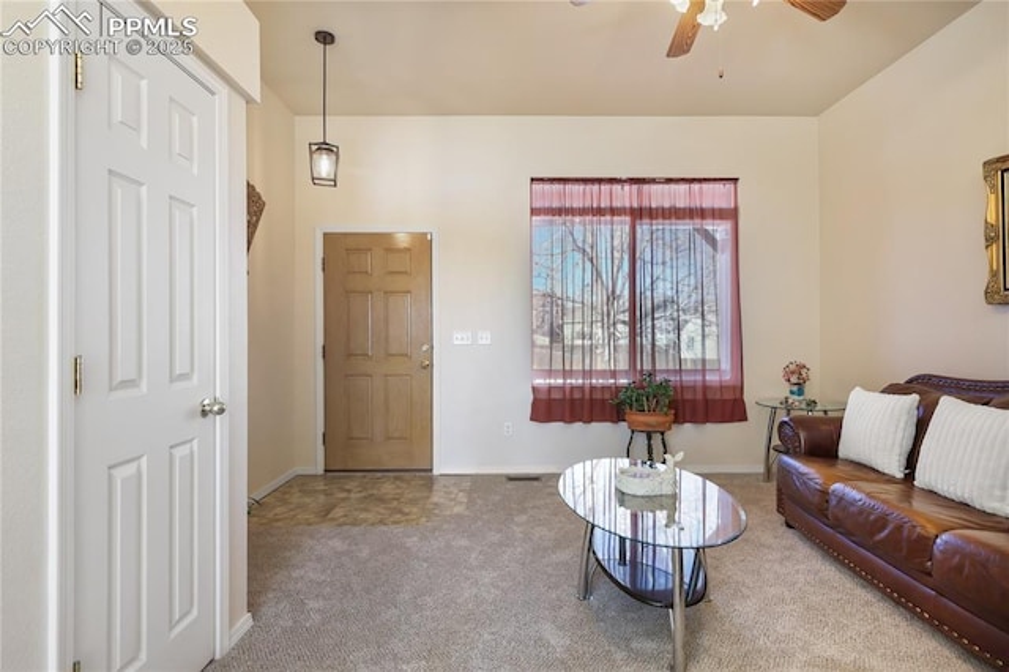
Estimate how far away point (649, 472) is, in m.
1.901
